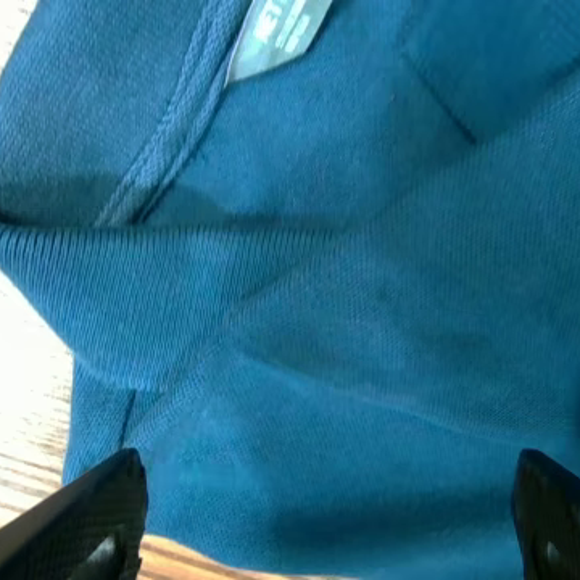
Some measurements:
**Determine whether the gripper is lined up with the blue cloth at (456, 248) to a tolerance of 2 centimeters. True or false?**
False

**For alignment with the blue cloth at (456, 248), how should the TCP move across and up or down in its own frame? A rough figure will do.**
Right 3 centimeters and up 3 centimeters

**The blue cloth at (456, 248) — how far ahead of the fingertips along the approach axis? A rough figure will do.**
4 centimeters

